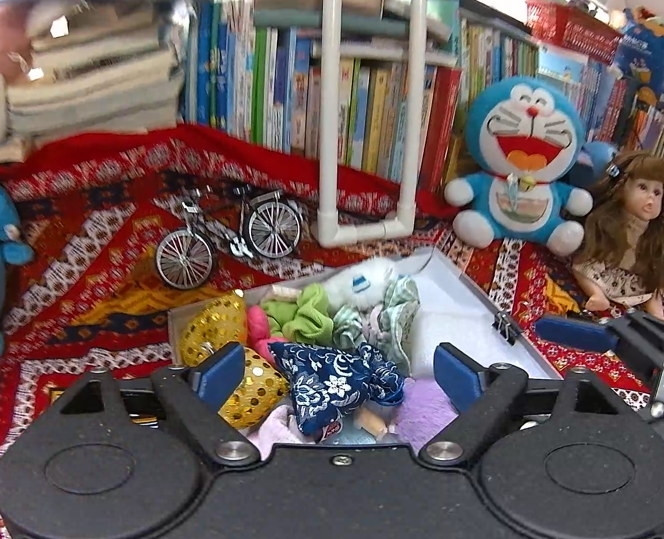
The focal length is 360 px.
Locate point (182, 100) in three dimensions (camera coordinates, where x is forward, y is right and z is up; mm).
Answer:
(319, -157, 175)

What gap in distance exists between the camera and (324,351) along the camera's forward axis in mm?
262

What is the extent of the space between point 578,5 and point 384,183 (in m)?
0.527

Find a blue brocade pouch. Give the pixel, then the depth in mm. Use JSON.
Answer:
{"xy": [338, 384], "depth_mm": 236}

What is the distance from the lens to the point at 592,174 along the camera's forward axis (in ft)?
1.450

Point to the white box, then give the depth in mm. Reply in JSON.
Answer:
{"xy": [468, 289], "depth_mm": 369}

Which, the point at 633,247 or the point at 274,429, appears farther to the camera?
the point at 633,247

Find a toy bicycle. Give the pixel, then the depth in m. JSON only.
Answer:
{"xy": [229, 242], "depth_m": 0.404}

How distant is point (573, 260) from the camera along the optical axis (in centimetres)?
41.9

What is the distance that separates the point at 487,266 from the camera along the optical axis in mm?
444

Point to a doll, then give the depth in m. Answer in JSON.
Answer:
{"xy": [631, 242], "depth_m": 0.378}

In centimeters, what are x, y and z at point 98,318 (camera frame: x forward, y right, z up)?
(32.5, -25.3, -5.5)

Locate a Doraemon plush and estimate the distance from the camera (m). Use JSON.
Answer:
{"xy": [518, 170], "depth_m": 0.417}

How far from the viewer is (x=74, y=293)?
33.8cm

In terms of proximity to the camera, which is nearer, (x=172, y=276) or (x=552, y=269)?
(x=172, y=276)

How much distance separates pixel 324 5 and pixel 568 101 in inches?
13.42

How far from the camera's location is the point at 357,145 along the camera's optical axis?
1.572 feet

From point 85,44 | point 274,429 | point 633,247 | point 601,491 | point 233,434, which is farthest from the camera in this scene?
point 633,247

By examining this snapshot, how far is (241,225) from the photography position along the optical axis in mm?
401

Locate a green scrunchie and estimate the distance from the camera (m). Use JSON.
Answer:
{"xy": [304, 316], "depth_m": 0.292}

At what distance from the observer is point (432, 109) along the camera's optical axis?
1.497 ft

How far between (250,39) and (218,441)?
0.380 m

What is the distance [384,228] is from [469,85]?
272mm
